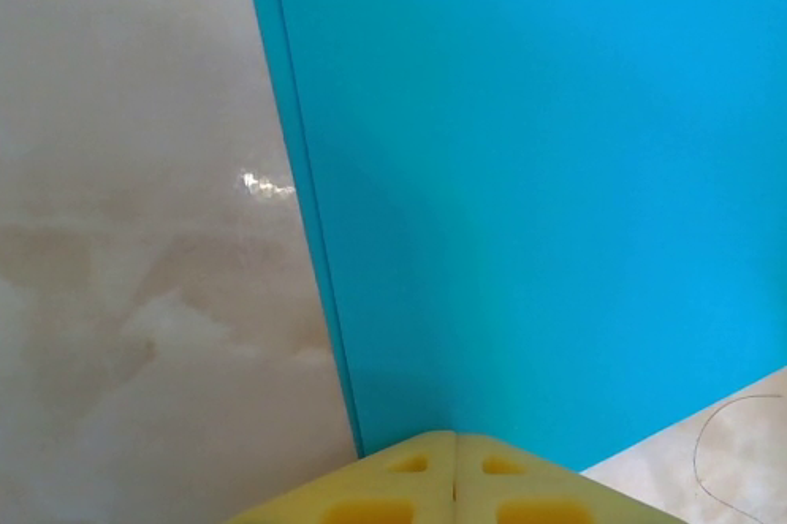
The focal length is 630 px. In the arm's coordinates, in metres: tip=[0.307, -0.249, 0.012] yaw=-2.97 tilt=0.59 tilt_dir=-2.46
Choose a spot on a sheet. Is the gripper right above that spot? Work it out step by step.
Sheet: at (588, 138)
Spot straight below the gripper: (449, 459)
Gap right in the picture ≈ 0.025 m
Gap up in the picture ≈ 0.049 m
Picture right, in the arm's axes = (cos(yaw), sin(yaw)) = (cos(-2.97), sin(-2.97)) = (-0.985, -0.171)
Picture up, in the arm's axes = (-sin(yaw), cos(yaw)) = (0.171, -0.985)
Move = gap right * picture right + gap up * picture up = 0.025 * (-0.985, -0.171) + 0.049 * (0.171, -0.985) = (-0.016, -0.053) m
New position = tip + move = (0.307, -0.249) + (-0.016, -0.053) = (0.291, -0.302) m
Distance to move = sqrt((-0.016)^2 + (-0.053)^2) = 0.055 m
Lined up (within 0.02 m)? 0.055 >= 0.02, so no
